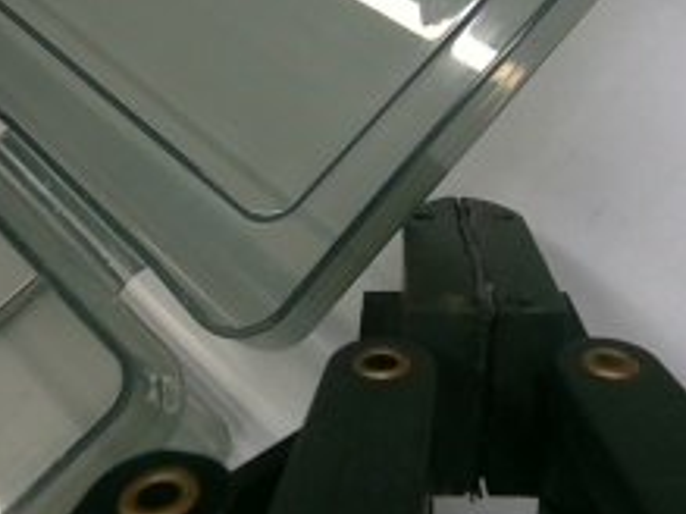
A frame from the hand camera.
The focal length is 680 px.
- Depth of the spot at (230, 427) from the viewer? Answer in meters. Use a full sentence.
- The range from the camera to the spot at (230, 427) is 0.101 m.
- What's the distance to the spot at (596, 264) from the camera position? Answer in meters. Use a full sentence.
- Along the camera's viewing axis, the spot at (596, 264) is 0.111 m out.
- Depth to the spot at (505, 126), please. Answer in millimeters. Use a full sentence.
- The camera is separated from the spot at (505, 126) by 122 mm.
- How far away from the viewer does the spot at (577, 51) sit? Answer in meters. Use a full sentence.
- In camera coordinates, the spot at (577, 51) has a depth of 0.129 m.
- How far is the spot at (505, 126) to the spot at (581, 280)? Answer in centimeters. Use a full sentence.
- Going straight from the spot at (505, 126) to the spot at (581, 280) covers 3.2 cm.
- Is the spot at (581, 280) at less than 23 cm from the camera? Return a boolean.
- True
